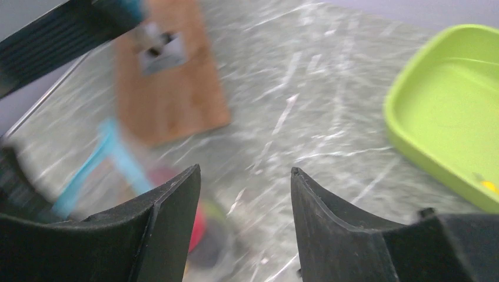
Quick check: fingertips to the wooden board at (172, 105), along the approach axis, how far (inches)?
11.8

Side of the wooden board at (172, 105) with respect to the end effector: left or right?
left

